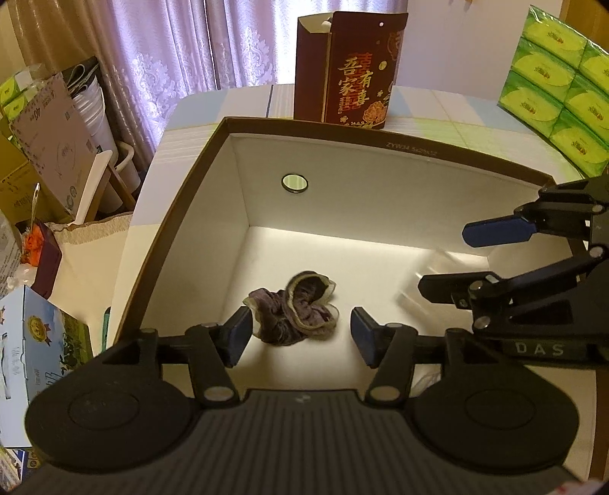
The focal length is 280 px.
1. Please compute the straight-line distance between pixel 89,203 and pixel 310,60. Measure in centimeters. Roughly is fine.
Estimated: 89cm.
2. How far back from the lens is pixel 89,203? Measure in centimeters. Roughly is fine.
The camera is 75cm from pixel 89,203.
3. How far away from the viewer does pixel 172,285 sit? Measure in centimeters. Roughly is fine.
Close to 13cm.
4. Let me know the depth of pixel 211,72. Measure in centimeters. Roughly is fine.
Close to 106cm.
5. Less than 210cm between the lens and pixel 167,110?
Yep.
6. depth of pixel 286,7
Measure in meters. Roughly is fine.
0.88m, roughly.
